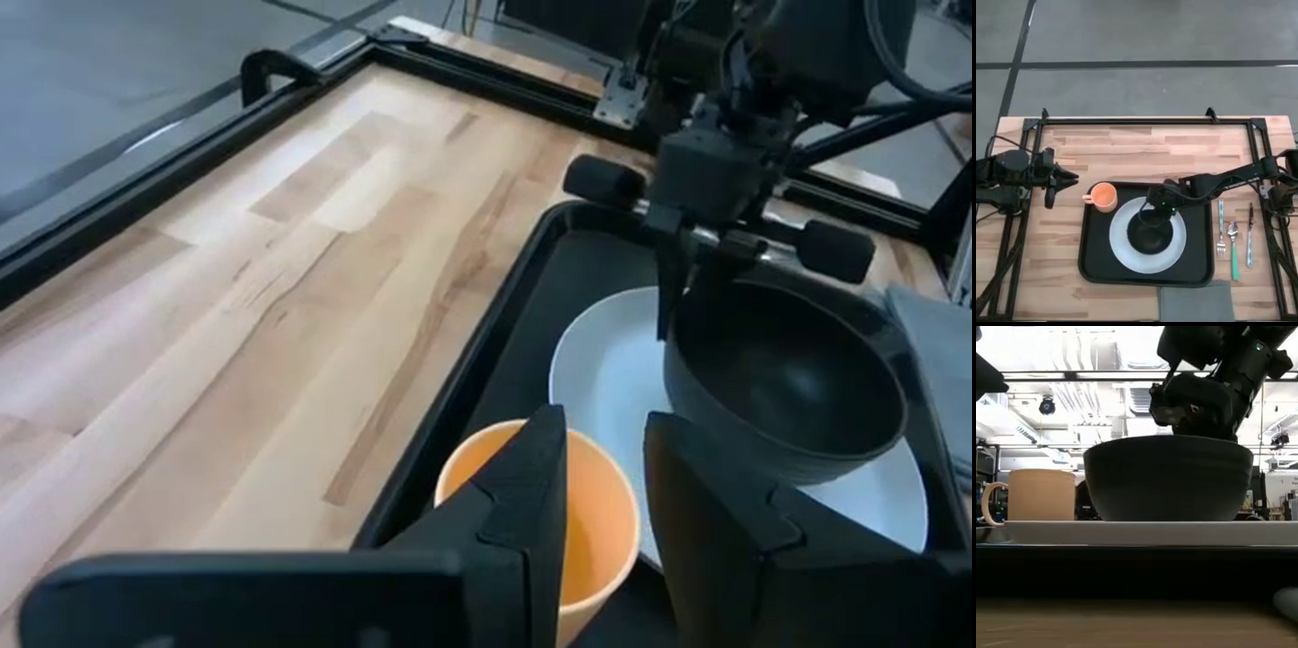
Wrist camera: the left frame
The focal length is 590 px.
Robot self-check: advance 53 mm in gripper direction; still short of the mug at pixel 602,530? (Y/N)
Y
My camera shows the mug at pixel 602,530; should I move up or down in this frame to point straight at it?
Down, toward the mug at pixel 602,530.
